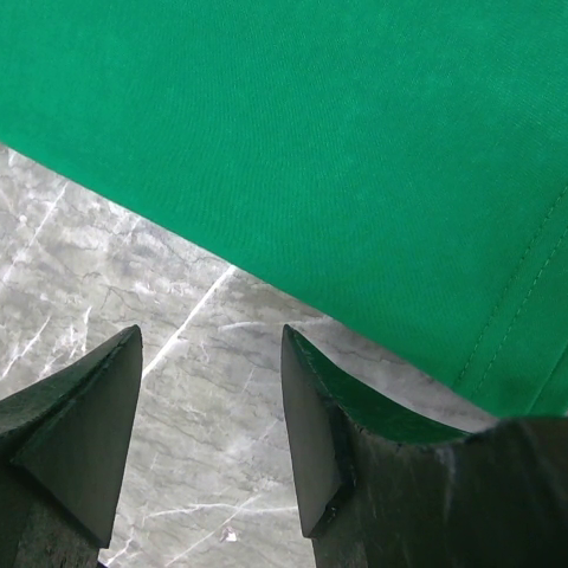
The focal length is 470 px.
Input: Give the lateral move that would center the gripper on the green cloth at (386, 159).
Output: right: 5.4 centimetres
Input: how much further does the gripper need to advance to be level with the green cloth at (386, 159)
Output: 3.7 centimetres
